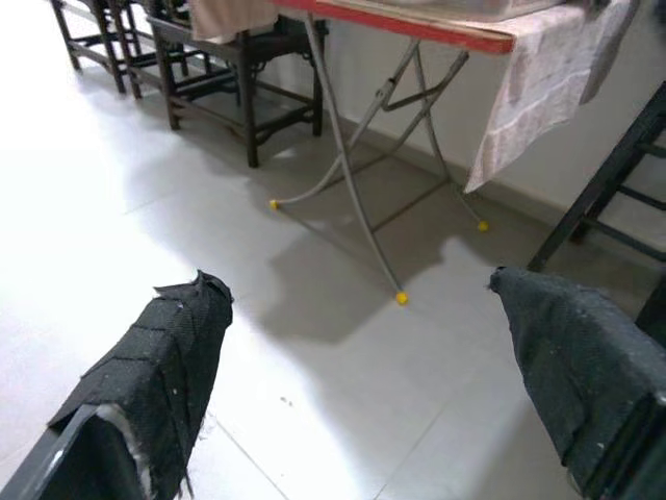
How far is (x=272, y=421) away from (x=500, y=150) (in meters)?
0.68

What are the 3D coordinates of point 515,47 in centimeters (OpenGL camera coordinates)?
(21.7, 24.4, -51.7)

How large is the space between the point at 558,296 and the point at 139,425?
0.251 ft

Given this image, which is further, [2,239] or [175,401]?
[2,239]

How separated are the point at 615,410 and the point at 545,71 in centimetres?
66.2

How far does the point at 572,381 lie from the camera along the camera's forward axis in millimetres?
74

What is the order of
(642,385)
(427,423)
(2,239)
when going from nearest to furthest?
(642,385), (427,423), (2,239)

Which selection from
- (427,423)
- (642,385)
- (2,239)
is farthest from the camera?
(2,239)

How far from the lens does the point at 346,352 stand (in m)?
1.02

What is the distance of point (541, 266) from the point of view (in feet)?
3.99

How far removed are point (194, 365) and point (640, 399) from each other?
0.07 metres

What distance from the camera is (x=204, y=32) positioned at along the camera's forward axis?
1083 mm

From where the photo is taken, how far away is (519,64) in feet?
1.76

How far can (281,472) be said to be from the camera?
0.81m

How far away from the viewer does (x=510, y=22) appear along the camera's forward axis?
0.55 meters

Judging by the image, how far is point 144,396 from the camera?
65mm

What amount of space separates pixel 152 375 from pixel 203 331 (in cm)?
1.1

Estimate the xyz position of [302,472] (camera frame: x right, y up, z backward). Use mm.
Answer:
(-69, -434, -816)

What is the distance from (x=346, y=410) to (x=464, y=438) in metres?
0.25

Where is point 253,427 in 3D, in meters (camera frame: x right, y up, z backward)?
(-0.175, -0.371, -0.873)

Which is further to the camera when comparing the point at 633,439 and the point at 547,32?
the point at 547,32

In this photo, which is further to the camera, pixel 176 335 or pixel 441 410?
pixel 441 410

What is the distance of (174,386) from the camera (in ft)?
0.23
